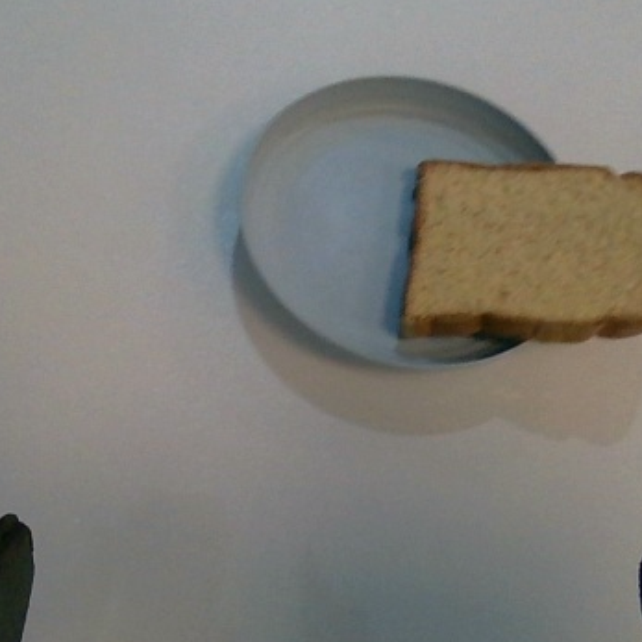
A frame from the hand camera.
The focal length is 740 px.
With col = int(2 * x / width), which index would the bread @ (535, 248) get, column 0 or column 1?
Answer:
Column 1.
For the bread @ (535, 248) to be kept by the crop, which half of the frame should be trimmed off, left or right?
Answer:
Left.
